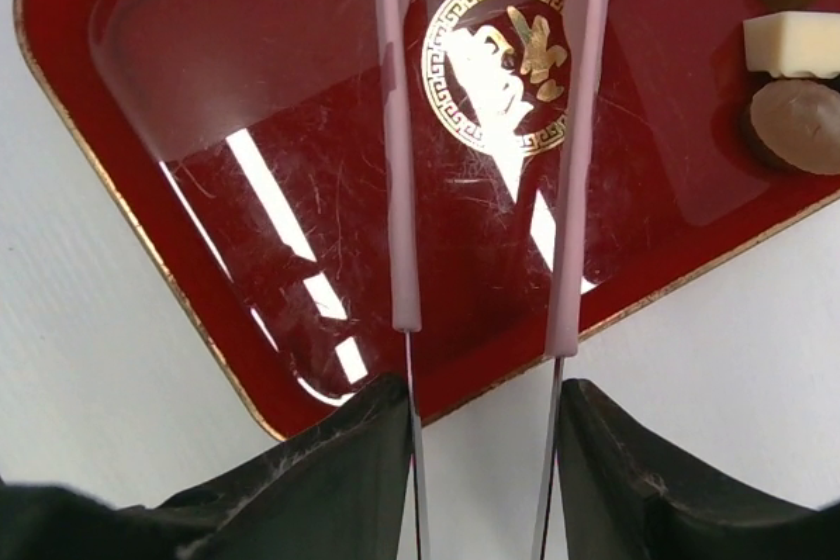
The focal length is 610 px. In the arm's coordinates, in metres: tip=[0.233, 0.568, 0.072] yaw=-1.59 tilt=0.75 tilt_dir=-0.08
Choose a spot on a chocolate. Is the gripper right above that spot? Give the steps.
Chocolate: pixel (806, 131)
Going straight down, the gripper lands at: (477, 347)
Error right in the image: about 0.096 m
Error up in the image: about 0.067 m
Image right, in the arm's axes = (cos(yaw), sin(yaw)) = (cos(-1.59), sin(-1.59)) = (-0.019, -1.000)
Image up, in the arm's axes = (-sin(yaw), cos(yaw)) = (1.000, -0.019)
Move = error right * image right + error up * image up = 0.096 * (-0.019, -1.000) + 0.067 * (1.000, -0.019) = (0.065, -0.097) m
Target = tip + move = (0.233, 0.568) + (0.065, -0.097) = (0.298, 0.471) m
Length of the move = sqrt(0.065^2 + (-0.097)^2) = 0.117 m
Lined up (within 0.02 m)? 0.117 >= 0.02, so no
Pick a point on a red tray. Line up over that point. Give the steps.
Red tray: pixel (235, 56)
Going straight down, the gripper lands at: (477, 347)
Error right in the image: about -0.074 m
Error up in the image: about 0.090 m
Image right, in the arm's axes = (cos(yaw), sin(yaw)) = (cos(-1.59), sin(-1.59)) = (-0.019, -1.000)
Image up, in the arm's axes = (-sin(yaw), cos(yaw)) = (1.000, -0.019)
Move = error right * image right + error up * image up = -0.074 * (-0.019, -1.000) + 0.090 * (1.000, -0.019) = (0.091, 0.072) m
Target = tip + move = (0.233, 0.568) + (0.091, 0.072) = (0.324, 0.640) m
Length of the move = sqrt(0.091^2 + 0.072^2) = 0.116 m
Lined up before moving (within 0.02 m)? 0.116 >= 0.02, so no
